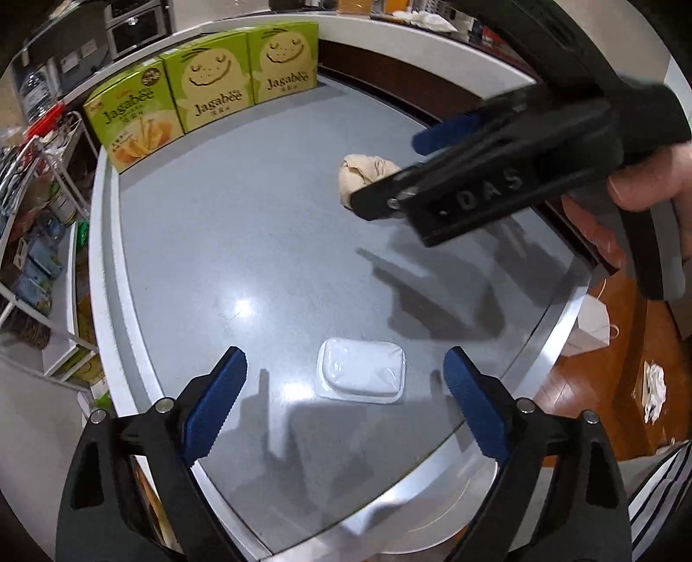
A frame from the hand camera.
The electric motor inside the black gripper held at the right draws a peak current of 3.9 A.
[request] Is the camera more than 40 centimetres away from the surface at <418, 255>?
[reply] no
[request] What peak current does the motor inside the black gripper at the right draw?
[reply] The motor draws a peak current of 3.9 A.
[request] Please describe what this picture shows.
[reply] The picture shows a grey tabletop with three green boxes along its far side, a small white package near the centre foreground, a crumpled pale item, and a black gripper held by a person's hand, with the jaws of another gripper in the foreground.
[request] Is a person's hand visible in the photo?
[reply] Yes, a person's hand is visible at the right side of the photo.
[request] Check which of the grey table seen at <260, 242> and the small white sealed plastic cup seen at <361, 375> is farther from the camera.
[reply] the grey table
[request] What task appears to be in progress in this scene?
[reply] Hand-held grippers appear to be being used to handle small items on a table.
